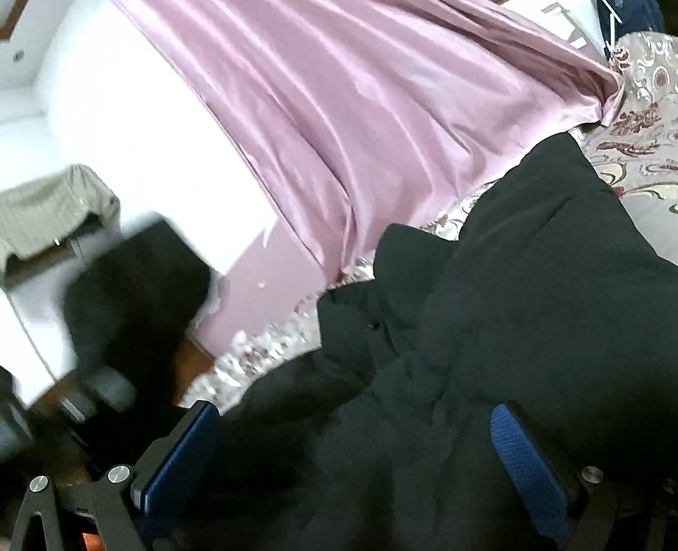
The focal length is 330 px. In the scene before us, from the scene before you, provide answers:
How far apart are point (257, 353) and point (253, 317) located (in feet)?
1.352

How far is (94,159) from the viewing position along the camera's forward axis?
1410 mm

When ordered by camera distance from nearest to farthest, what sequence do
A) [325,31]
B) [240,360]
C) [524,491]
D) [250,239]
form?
1. [524,491]
2. [325,31]
3. [240,360]
4. [250,239]

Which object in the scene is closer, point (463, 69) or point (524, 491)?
point (524, 491)

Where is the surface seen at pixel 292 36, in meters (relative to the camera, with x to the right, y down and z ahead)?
(-0.154, -0.777, 0.846)

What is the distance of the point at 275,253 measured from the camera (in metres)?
1.239

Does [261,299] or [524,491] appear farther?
[261,299]

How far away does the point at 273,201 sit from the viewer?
3.260ft

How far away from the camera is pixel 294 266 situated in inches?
48.15

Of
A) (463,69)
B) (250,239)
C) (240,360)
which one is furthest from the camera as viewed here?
(250,239)

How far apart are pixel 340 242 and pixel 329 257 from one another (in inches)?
2.42

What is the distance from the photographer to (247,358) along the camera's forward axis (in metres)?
1.041

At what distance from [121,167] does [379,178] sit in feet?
4.304

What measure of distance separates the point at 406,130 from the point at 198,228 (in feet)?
3.025

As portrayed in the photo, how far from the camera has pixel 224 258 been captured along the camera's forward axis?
133.2cm

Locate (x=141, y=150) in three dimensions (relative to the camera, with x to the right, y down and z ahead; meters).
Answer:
(-0.932, -0.615, 1.266)

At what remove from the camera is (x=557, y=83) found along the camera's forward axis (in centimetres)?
65.4

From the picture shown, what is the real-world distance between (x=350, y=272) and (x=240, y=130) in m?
0.608

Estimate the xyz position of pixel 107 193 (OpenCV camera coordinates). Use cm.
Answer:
(-123.2, -47.5, 139.3)

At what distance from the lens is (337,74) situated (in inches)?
34.46

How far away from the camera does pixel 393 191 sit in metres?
0.980

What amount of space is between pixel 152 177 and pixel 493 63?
140.7 centimetres

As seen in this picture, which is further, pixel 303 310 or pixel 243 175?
pixel 243 175
